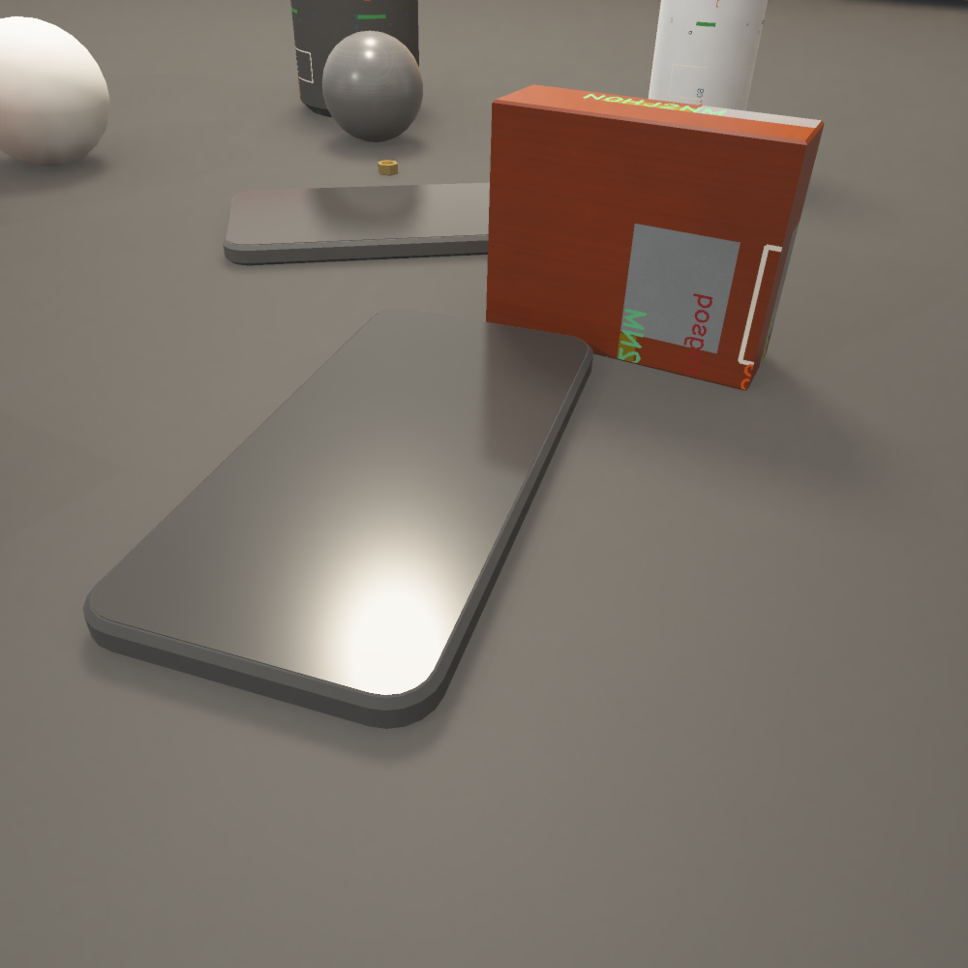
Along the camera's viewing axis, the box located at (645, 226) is two hundred thirty-eight millimetres out.
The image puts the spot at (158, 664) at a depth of one hundred fifty-six millimetres.
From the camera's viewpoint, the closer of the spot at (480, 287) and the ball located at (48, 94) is the spot at (480, 287).
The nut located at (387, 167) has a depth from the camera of four hundred twenty-four millimetres.
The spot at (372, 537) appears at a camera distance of one hundred seventy-seven millimetres.
